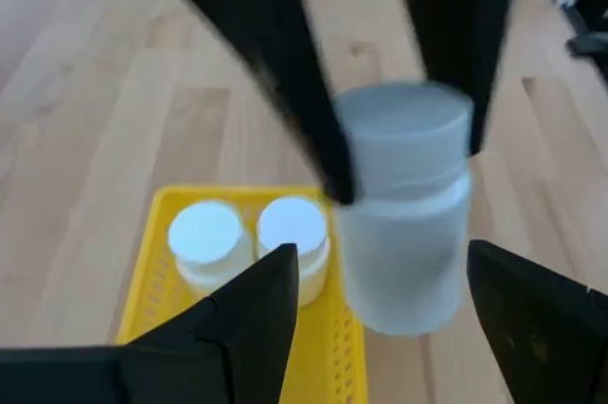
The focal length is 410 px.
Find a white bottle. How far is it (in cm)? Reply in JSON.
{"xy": [407, 119], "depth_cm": 9.6}
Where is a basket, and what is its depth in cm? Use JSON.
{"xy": [323, 378], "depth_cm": 23.2}
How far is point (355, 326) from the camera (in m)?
0.201
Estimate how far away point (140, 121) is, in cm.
33.2
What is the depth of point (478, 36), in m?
0.098
